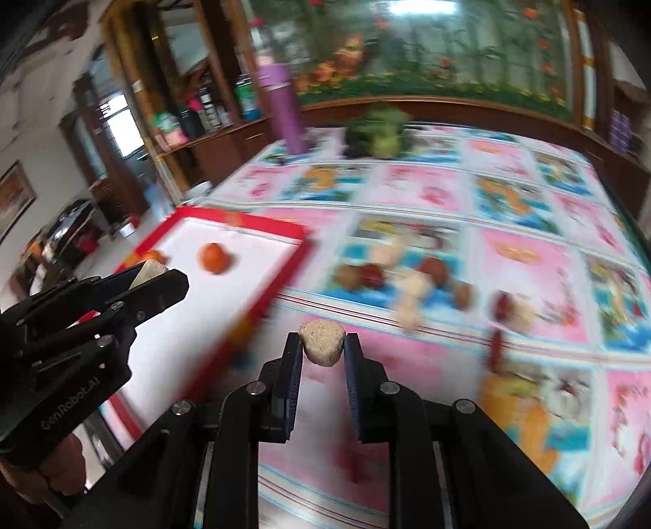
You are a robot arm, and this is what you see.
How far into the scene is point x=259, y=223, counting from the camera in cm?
28.6
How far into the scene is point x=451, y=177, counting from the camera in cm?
31.6
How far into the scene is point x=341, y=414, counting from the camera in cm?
14.9
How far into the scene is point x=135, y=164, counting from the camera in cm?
304.0
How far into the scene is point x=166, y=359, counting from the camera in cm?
19.7
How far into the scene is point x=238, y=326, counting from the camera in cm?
18.8
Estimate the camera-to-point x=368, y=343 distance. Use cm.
18.1
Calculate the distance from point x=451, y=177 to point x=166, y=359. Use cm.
42.6
